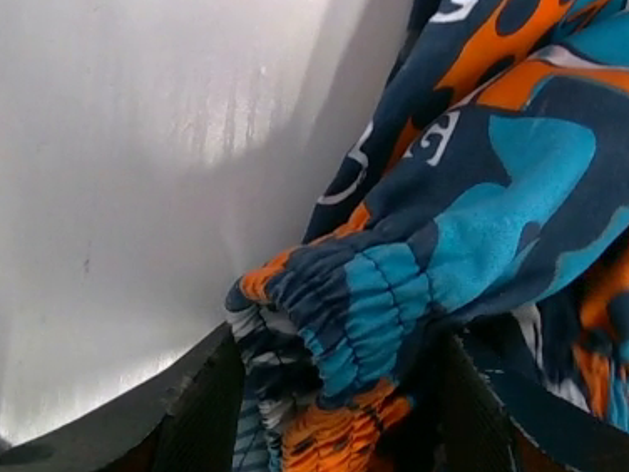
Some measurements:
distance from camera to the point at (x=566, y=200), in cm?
about 12.1 centimeters
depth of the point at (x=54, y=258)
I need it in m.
about 0.134 meters
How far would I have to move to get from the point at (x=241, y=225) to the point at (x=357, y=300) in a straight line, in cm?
about 4.8 centimeters
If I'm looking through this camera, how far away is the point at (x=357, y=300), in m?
about 0.109 meters
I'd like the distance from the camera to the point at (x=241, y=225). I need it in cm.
about 15.0 centimeters
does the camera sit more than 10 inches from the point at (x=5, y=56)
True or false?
false
